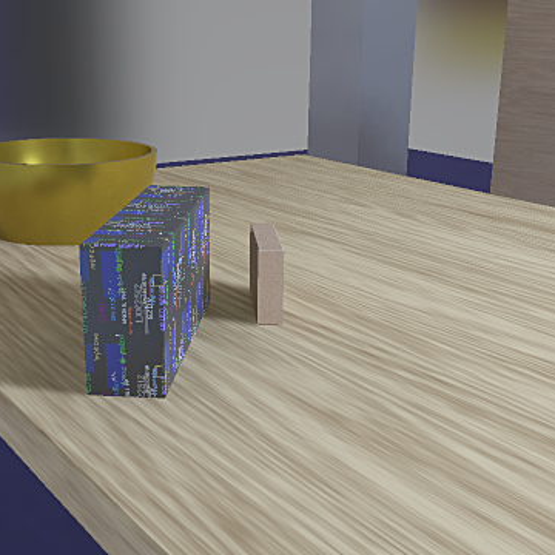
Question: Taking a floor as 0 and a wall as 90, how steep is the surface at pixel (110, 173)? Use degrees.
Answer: 84

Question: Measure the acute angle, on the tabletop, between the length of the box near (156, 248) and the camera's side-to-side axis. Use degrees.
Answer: 86

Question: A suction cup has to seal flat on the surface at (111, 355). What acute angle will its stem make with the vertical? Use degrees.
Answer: 90

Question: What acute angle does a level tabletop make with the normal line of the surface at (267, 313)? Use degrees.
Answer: 0

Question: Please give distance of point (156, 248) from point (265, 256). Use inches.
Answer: 5

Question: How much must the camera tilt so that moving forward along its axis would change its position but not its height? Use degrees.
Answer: 17

